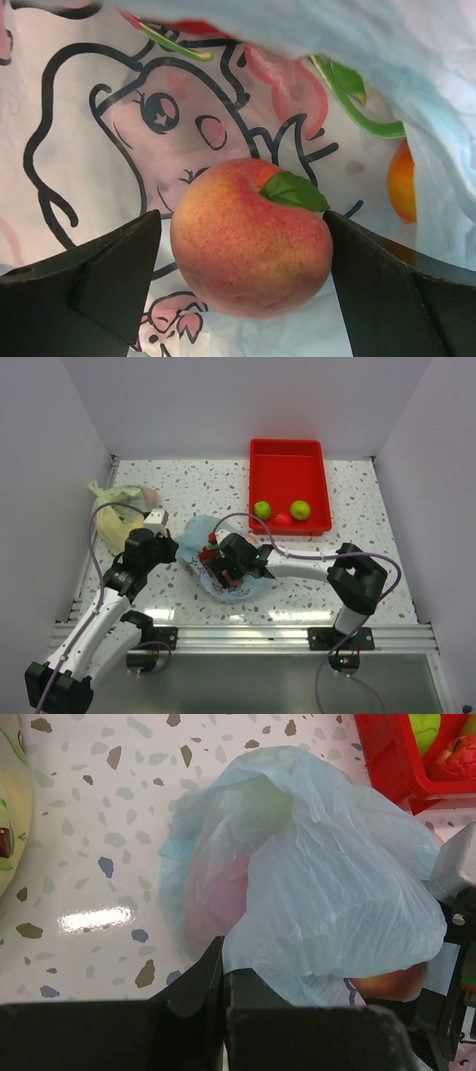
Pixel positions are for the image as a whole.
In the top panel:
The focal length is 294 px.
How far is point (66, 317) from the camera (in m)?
0.071
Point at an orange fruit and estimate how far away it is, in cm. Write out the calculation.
Pixel: (402, 186)
Edge pixels: (400, 144), (402, 220)
Span in the image = √((402 - 400)² + (220 - 144)²) = 76 px
Real span ≈ 4.3 cm
Distance = focal length × real span / span in the image = 294 × 4.3 / 76 = 16.6 cm
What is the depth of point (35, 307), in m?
0.060
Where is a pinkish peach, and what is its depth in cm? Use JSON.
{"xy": [248, 238], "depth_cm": 11.1}
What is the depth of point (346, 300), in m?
0.115
